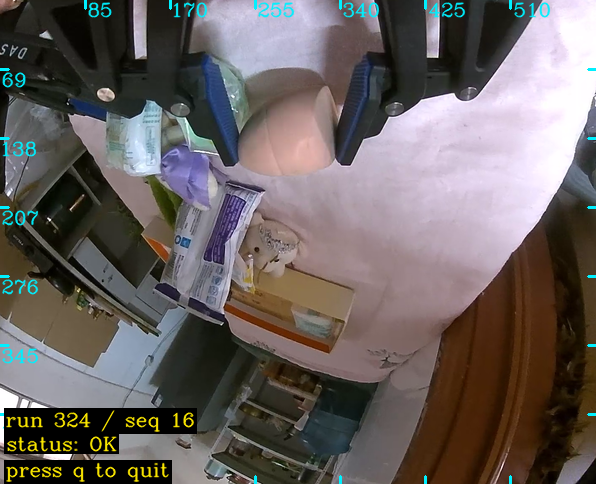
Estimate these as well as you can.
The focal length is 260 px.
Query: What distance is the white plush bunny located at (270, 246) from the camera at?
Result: About 204 millimetres.
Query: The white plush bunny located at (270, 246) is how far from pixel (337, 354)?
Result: Estimated: 464 millimetres.
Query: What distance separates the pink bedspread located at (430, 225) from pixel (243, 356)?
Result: About 2497 millimetres apart.
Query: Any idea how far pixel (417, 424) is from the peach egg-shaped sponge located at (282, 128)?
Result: Somewhere around 344 millimetres.
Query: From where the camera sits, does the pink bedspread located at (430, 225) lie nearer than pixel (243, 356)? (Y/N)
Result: Y
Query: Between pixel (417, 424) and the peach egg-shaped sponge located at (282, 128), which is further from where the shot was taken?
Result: My answer is pixel (417, 424).
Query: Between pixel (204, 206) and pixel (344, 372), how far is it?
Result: It's about 737 millimetres.
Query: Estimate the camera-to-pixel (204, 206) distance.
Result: Maybe 176 millimetres.
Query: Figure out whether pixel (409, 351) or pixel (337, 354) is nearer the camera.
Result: It looks like pixel (409, 351) is nearer.
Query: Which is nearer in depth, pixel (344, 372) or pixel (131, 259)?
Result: Pixel (344, 372), I think.
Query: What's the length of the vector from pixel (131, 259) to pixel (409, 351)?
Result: Roughly 1679 millimetres in a straight line.
